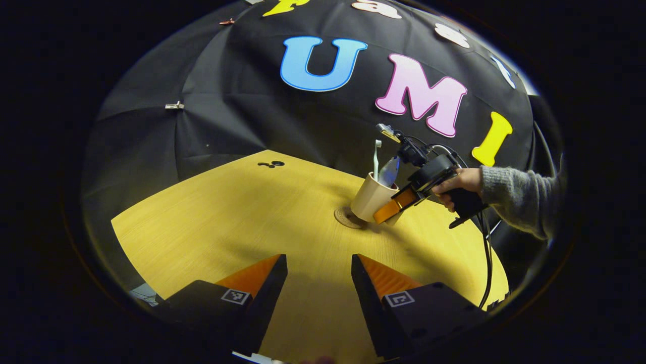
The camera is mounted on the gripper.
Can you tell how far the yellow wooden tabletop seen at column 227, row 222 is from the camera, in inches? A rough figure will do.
11 inches
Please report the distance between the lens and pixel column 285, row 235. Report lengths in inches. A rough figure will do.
11 inches
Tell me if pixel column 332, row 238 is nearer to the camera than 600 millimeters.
Yes
